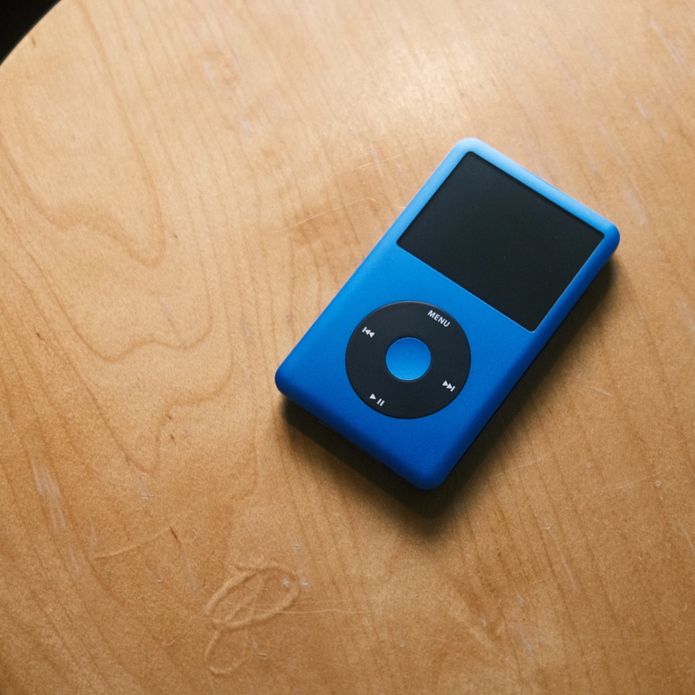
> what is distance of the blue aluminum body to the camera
33.1 cm
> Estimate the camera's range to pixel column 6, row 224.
35.6 cm
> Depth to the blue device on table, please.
33.3 cm
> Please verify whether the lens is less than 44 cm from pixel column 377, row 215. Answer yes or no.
yes
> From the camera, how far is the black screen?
33.8 cm
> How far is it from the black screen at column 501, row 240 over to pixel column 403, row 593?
11.8 cm
